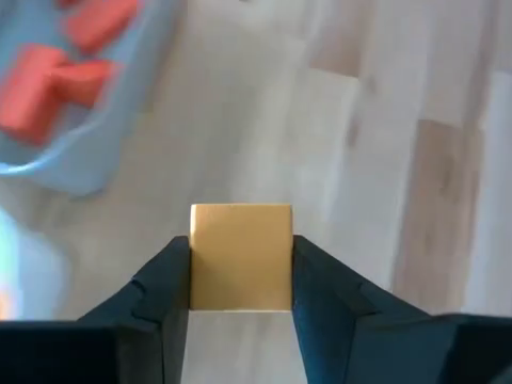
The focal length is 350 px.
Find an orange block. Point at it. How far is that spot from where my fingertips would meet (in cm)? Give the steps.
Where the fingertips would meet: pixel (239, 255), depth ≈ 11.0 cm
Orange block: pixel (26, 106), depth ≈ 21.3 cm
Ahead = object depth − fingertip depth = 21.3 − 11.0 = 10.3 cm
Right of the fingertips ≈ -12.3 cm
Down from the fingertips ≈ -7.4 cm
Distance = √(ahead² + right² + down²) = √(10.3² + (-12.3)² + (-7.4)²) = 17.7 cm
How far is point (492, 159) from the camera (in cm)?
22.1
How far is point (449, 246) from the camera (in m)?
0.21
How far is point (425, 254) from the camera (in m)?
0.21
